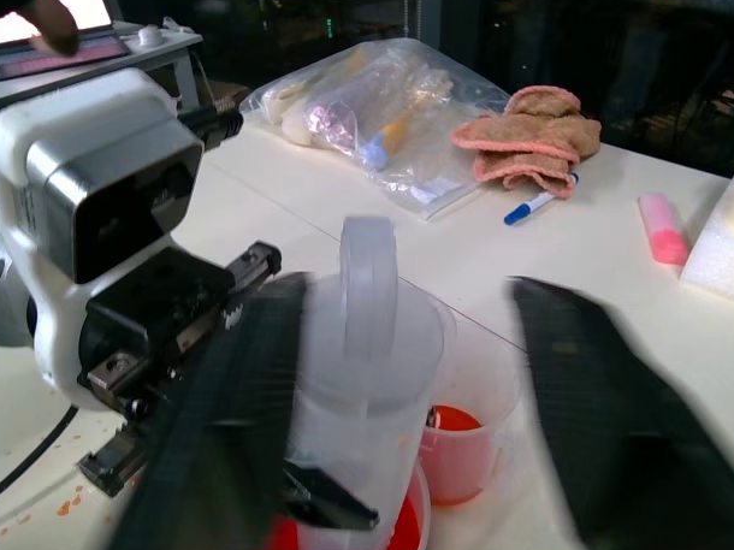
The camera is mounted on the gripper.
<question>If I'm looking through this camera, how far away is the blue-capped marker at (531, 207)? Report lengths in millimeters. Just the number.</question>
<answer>504</answer>
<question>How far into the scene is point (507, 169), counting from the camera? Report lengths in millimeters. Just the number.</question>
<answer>514</answer>
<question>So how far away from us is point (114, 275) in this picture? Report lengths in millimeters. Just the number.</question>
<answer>144</answer>
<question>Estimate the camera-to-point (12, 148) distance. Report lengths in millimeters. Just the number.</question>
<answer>102</answer>
